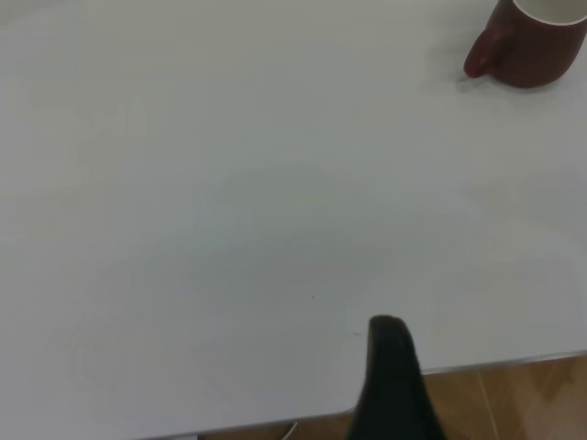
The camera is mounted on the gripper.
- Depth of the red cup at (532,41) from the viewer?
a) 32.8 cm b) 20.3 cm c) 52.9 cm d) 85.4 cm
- c
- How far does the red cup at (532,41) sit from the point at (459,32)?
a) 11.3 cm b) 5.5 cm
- a
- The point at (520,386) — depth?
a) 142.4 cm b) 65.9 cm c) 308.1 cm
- a
